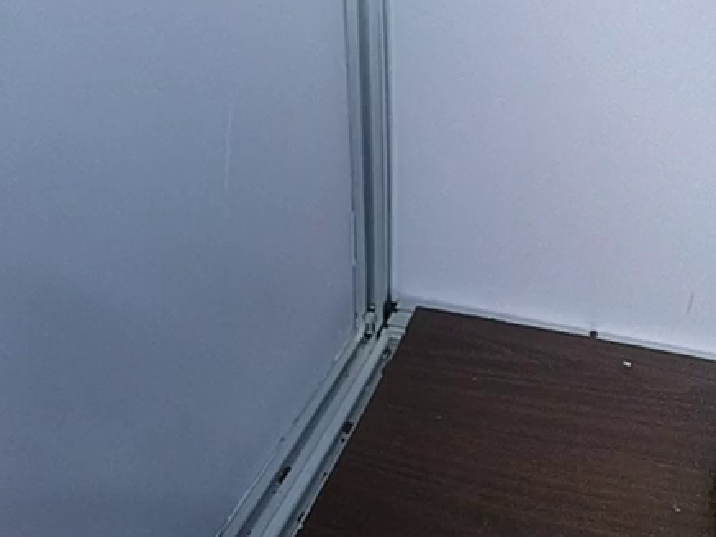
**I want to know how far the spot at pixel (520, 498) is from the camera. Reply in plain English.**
The z-distance from the camera to the spot at pixel (520, 498) is 31.8 cm.

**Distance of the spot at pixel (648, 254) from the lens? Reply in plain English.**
From the look of it, the spot at pixel (648, 254) is 45.5 cm from the camera.

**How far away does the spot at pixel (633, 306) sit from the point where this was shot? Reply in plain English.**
The distance from the camera to the spot at pixel (633, 306) is 48.2 cm.

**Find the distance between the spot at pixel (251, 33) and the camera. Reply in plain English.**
Measured from the camera, the spot at pixel (251, 33) is 29.0 cm away.

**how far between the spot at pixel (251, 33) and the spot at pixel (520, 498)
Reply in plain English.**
The actual distance between the spot at pixel (251, 33) and the spot at pixel (520, 498) is close to 32.3 cm.

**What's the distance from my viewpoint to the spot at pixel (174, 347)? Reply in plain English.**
The distance between the camera and the spot at pixel (174, 347) comes out to 26.2 cm.

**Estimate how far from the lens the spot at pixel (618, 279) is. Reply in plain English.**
The estimated depth of the spot at pixel (618, 279) from the camera is 47.7 cm.

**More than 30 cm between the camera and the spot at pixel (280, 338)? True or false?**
true

